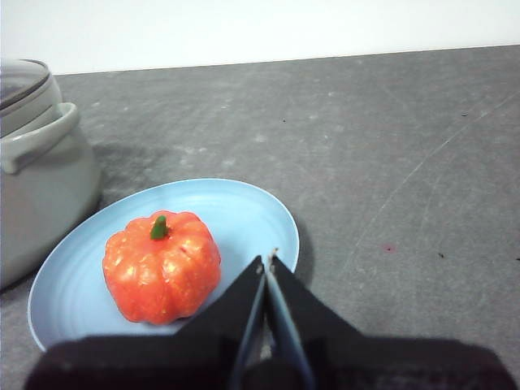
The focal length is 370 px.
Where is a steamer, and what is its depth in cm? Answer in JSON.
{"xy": [36, 196], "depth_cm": 28.3}
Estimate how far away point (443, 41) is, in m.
0.667
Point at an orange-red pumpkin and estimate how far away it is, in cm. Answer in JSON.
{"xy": [161, 266], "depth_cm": 22.7}
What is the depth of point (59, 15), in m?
0.787
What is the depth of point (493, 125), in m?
0.420
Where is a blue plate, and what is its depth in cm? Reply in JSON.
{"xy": [236, 211], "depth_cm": 34.0}
